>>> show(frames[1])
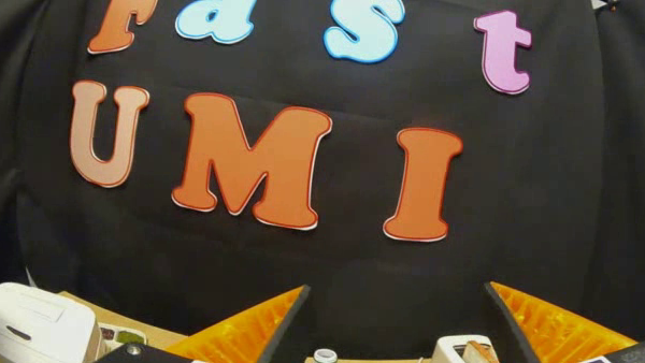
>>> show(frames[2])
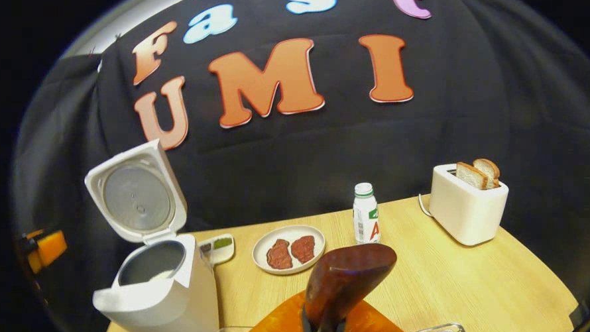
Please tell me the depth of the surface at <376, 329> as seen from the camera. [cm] Looks like 7 cm.
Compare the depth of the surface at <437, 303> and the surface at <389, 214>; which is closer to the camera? The nearer one is the surface at <437, 303>.
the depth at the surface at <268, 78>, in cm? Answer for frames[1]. Close to 77 cm.
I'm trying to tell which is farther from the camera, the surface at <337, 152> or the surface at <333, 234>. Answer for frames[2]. The surface at <337, 152> is farther.
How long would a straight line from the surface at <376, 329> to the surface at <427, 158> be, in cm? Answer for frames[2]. roughly 74 cm
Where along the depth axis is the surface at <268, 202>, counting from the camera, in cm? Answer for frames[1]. Roughly 78 cm.
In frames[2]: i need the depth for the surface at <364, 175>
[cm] That's 70 cm.
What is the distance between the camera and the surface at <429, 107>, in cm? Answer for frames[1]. Maybe 76 cm.
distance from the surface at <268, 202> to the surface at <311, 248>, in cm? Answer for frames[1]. Just about 15 cm.
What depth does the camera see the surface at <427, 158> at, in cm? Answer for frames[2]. It's roughly 65 cm from the lens.
